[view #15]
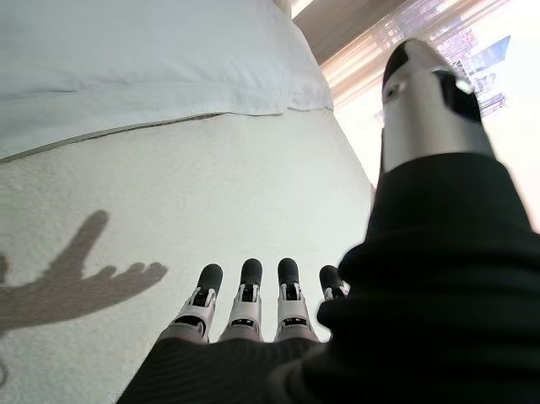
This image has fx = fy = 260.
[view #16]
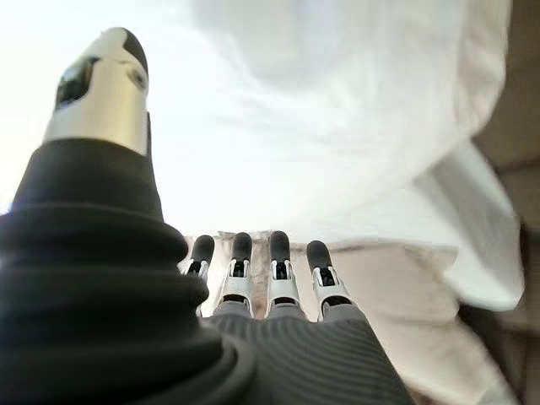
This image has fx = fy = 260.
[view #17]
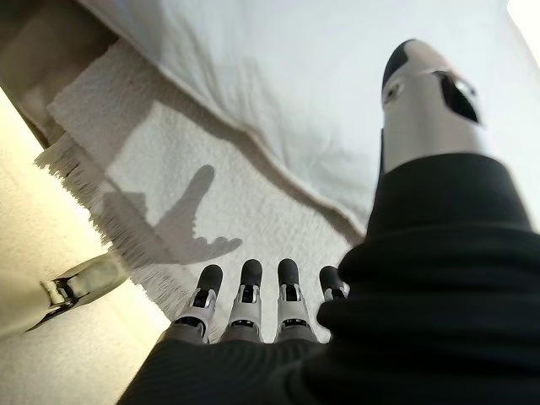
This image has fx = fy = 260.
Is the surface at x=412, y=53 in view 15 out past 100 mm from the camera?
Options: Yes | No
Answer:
No
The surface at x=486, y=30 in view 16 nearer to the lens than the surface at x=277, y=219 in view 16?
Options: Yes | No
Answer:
Yes
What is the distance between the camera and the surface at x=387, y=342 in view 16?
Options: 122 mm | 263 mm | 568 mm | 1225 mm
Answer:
568 mm
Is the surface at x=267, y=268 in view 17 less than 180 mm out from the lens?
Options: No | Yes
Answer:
No
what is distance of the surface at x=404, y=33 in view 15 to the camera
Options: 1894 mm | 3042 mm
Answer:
1894 mm
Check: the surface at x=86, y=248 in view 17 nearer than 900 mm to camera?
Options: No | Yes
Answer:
Yes
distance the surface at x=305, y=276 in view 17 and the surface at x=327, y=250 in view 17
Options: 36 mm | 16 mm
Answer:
36 mm
